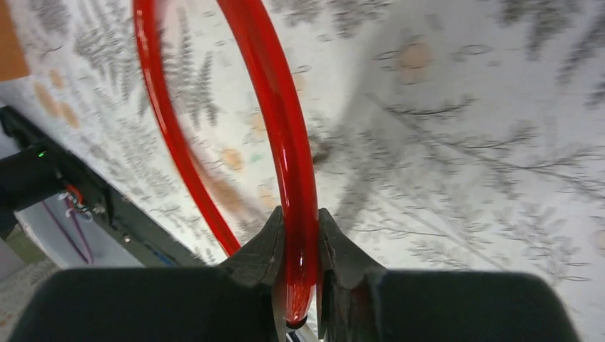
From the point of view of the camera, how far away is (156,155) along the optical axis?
26.5 centimetres

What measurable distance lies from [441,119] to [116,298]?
13.1 centimetres

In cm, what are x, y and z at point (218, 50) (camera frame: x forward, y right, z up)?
(17.5, -5.0, 7.1)

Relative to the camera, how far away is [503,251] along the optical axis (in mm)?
145

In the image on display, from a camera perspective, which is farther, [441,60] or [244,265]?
[441,60]

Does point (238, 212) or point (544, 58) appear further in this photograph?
point (238, 212)

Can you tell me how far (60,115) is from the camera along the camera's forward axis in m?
0.330

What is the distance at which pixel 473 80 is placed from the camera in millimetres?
118

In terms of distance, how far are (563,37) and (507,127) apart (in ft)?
0.110

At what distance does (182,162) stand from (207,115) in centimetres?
4.7

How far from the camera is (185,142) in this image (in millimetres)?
234

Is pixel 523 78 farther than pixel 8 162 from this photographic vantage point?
No

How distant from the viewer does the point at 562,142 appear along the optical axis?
0.370 feet

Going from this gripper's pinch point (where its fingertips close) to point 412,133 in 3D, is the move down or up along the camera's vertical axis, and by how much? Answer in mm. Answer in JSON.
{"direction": "up", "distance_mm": 37}

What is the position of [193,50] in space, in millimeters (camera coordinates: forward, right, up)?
(185, -67, 75)

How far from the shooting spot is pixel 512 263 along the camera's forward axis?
0.145 metres

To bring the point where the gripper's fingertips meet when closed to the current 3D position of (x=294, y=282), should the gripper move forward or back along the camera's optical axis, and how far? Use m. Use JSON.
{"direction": "back", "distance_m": 0.028}

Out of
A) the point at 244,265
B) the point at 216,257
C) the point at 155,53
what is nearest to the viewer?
the point at 244,265

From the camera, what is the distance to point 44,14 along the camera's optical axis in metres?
0.250

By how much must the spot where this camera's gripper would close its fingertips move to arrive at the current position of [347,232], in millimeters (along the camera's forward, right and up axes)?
(42, 27, -18)

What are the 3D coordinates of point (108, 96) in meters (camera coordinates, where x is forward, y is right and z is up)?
(0.260, -0.168, 0.067)

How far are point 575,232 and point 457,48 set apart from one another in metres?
0.090

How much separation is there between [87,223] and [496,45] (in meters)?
0.543

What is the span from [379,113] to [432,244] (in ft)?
0.251

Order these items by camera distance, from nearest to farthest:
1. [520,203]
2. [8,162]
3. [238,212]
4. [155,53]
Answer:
[520,203], [155,53], [238,212], [8,162]

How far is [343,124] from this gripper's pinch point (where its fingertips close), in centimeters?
4.9

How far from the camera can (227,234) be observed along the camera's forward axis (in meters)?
0.243
